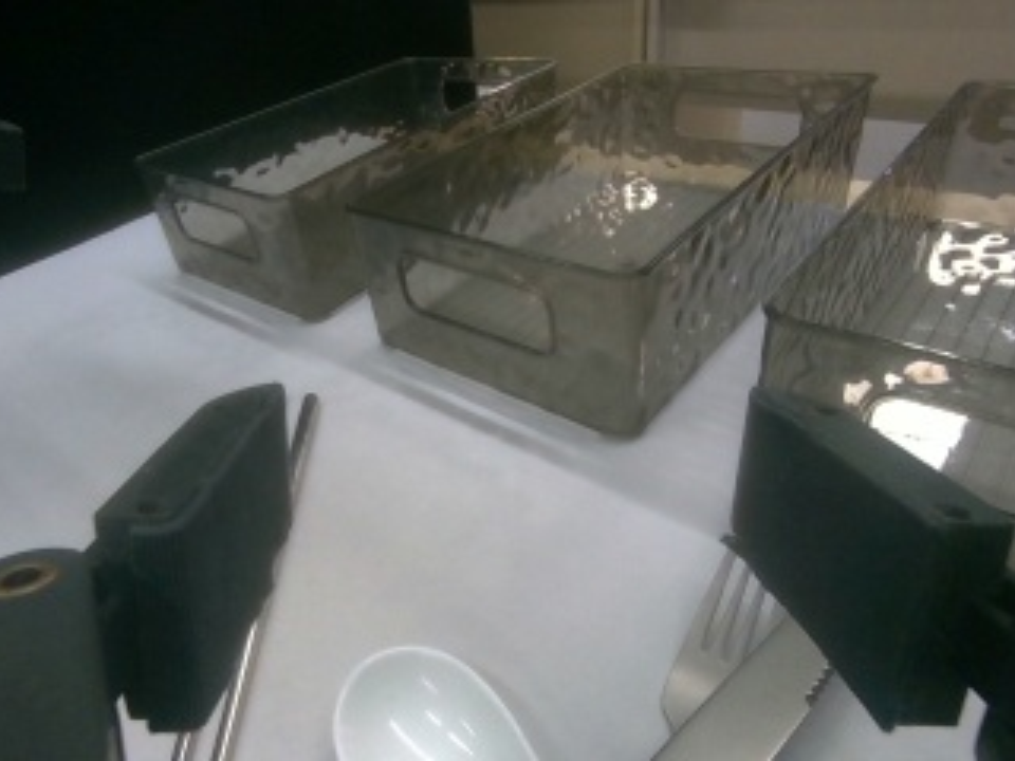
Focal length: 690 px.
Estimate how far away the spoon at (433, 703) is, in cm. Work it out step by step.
Real size ≈ 4.8 cm
Edge pixels: (337, 703), (502, 703)
Size in the image = 502 − 337 = 165 px
Depth = focal length × real size / size in the image = 690 × 4.8 / 165 = 20.1 cm
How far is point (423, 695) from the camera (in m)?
0.20
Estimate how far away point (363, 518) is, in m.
0.27
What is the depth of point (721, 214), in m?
0.27
